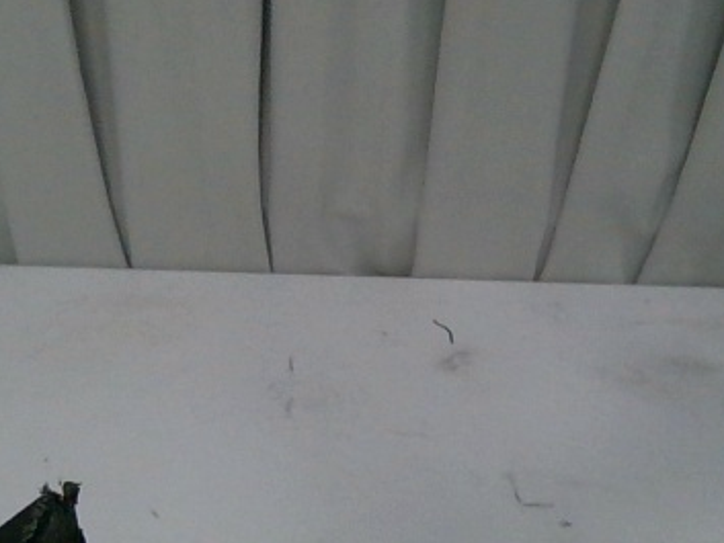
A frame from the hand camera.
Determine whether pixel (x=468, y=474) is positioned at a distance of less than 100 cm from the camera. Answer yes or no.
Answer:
yes
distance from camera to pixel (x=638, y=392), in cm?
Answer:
about 57.7 cm
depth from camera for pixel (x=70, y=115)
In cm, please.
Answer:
about 59.7 cm
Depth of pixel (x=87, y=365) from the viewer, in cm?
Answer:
about 56.9 cm
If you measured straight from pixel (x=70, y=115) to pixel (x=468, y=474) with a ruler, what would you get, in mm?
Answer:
about 380 mm
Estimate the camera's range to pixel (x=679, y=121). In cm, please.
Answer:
about 63.0 cm
